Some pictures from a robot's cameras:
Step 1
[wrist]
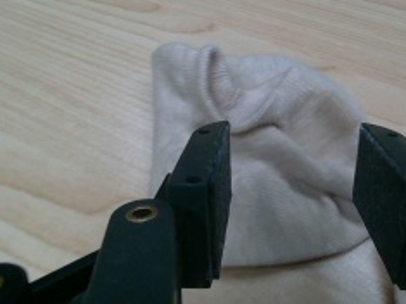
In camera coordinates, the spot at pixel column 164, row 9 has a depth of 202 mm.
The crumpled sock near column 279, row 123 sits 123 mm from the camera.
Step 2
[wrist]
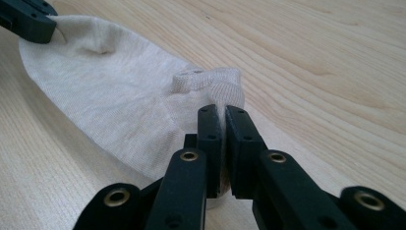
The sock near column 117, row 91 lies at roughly 143 mm from the camera.
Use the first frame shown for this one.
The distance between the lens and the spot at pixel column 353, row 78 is 167 mm.
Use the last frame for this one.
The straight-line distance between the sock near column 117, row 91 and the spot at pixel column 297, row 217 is 130 mm.
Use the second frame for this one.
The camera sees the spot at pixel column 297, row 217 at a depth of 48 mm.
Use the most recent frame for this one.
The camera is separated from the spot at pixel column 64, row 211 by 122 mm.
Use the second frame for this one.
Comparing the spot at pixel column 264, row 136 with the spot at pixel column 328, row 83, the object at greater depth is the spot at pixel column 328, row 83.
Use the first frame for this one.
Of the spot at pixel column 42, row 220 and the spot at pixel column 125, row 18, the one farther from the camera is the spot at pixel column 125, row 18.
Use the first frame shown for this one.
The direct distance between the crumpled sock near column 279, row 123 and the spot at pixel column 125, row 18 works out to 119 mm.
